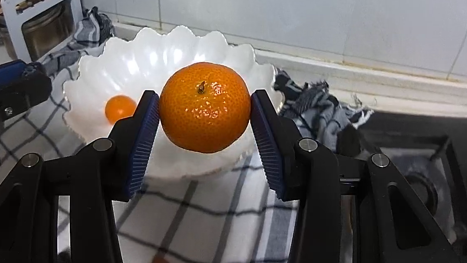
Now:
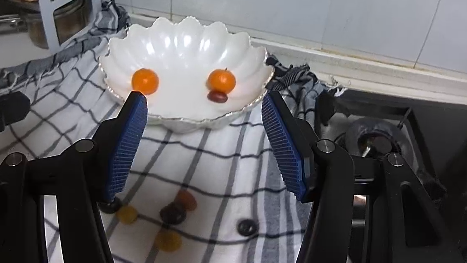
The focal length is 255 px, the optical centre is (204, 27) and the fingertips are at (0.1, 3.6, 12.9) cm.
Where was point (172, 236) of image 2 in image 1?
out of view
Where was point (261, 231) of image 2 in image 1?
out of view
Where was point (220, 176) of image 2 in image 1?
[208, 239]
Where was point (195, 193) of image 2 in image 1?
[174, 261]
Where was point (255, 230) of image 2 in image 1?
out of view
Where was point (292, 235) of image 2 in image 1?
out of view
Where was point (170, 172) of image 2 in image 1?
[145, 232]
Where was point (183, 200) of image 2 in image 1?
out of view
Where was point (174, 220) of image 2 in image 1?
out of view
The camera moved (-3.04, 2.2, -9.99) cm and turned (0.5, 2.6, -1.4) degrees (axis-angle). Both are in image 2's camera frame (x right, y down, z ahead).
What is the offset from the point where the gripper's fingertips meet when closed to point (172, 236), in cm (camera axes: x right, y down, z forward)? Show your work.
In image 1: out of view, so can't triangulate
Estimated depth ≈ 19.5 cm
Right of the camera ≈ -3.2 cm
Down from the camera ≈ 21.4 cm
From the fingertips = (right, down, depth) - fingertips = (-3.2, 21.4, 19.5) - (0.1, 3.6, 12.9) = (-3.3, 17.8, 6.6) cm
Between the fingers? no
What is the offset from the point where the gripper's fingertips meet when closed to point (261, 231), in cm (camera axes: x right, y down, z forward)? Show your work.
In image 1: out of view, so can't triangulate
Estimated depth ≈ 20.3 cm
Right of the camera ≈ 6.2 cm
Down from the camera ≈ 21.8 cm
From the fingertips = (right, down, depth) - fingertips = (6.2, 21.8, 20.3) - (0.1, 3.6, 12.9) = (6.1, 18.2, 7.4) cm
Between the fingers? no
